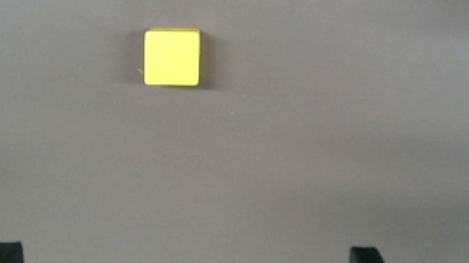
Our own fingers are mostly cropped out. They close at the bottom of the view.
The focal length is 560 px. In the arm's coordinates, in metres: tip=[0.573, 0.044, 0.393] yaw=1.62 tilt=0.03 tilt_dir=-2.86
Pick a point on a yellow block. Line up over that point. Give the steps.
Yellow block: pixel (172, 49)
Going straight down, the gripper lands at: (216, 85)
Gap right in the picture ≈ -0.038 m
Gap up in the picture ≈ 0.040 m
Picture right, in the arm's axes = (cos(yaw), sin(yaw)) = (cos(1.62), sin(1.62)) = (-0.049, 0.999)
Picture up, in the arm's axes = (-sin(yaw), cos(yaw)) = (-0.999, -0.049)
Move = gap right * picture right + gap up * picture up = -0.038 * (-0.049, 0.999) + 0.040 * (-0.999, -0.049) = (-0.038, -0.040) m
New position = tip + move = (0.573, 0.044) + (-0.038, -0.040) = (0.535, 0.004) m
Distance to move = sqrt((-0.038)^2 + (-0.040)^2) = 0.055 m
Lined up to begin with (within 0.02 m)? 0.055 >= 0.02, so no
